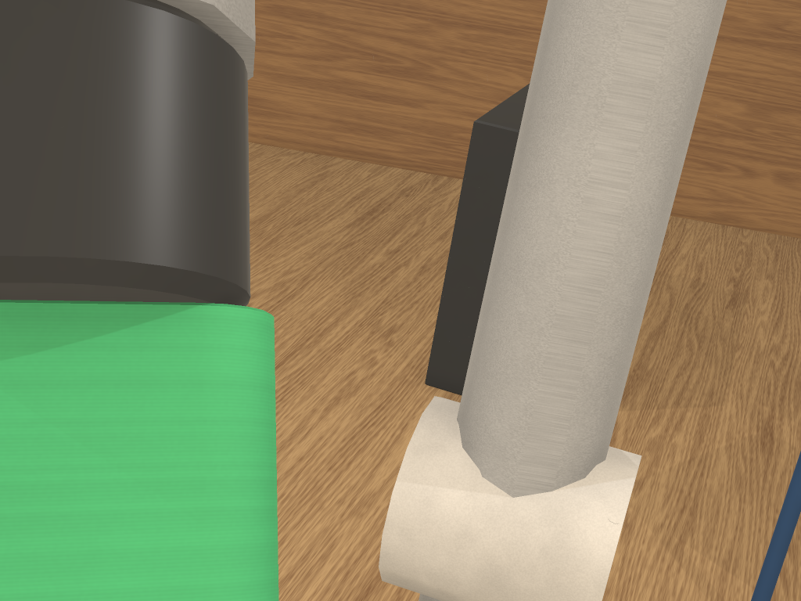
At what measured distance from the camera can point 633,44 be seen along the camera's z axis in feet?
1.44

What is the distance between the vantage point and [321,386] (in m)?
2.49

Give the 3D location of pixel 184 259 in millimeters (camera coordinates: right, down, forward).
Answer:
(-31, -6, 170)

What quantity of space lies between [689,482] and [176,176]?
2312 millimetres

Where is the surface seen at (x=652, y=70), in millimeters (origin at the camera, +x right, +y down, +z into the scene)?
(94, -85, 441)

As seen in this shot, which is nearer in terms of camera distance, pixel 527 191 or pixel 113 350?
pixel 113 350

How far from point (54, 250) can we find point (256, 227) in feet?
10.41

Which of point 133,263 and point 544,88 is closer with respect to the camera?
point 133,263

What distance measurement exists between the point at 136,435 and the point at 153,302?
2.0 cm

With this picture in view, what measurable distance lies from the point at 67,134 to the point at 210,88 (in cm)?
2.6

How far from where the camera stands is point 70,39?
0.17 meters

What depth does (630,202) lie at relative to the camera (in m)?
0.46

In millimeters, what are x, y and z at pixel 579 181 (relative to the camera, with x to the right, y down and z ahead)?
(69, -46, 457)

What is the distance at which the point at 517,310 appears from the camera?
1.575 ft

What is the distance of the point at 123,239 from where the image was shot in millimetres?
163

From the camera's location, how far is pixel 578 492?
49.6cm

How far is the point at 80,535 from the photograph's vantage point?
168 mm

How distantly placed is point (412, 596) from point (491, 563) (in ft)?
4.71

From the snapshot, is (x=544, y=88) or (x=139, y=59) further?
(x=544, y=88)

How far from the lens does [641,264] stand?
47.2 centimetres
